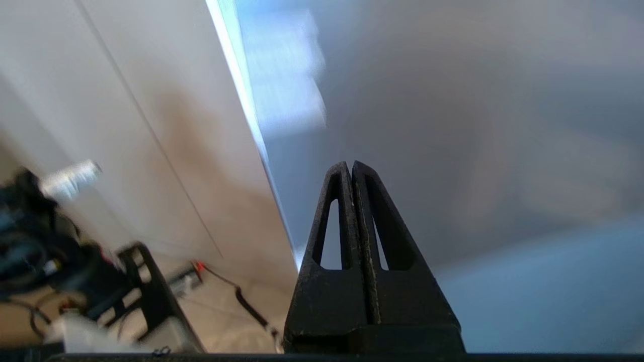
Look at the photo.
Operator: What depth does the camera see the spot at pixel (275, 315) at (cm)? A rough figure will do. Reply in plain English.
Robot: The distance from the camera to the spot at pixel (275, 315) is 120 cm.
